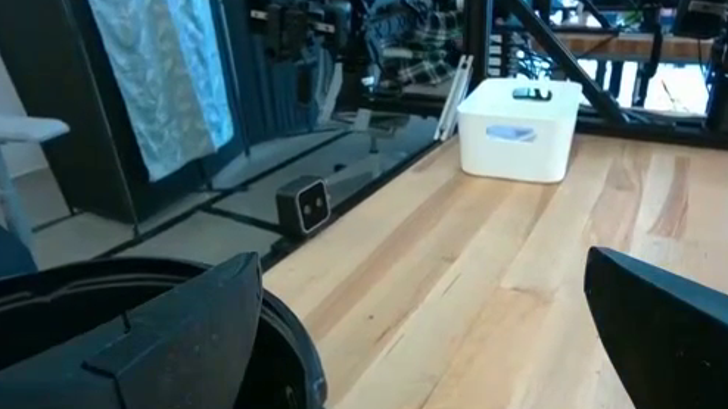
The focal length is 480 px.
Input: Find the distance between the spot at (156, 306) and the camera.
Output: 3.1 inches
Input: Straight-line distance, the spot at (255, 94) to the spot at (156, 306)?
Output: 114.7 inches
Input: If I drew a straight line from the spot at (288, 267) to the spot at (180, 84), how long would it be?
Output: 83.7 inches
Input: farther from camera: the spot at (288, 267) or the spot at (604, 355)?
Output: the spot at (288, 267)
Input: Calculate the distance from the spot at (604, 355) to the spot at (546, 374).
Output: 1.8 inches
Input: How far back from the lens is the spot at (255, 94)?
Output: 112.3 inches
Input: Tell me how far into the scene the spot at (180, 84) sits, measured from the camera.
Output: 90.7 inches
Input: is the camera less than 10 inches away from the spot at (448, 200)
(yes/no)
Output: no
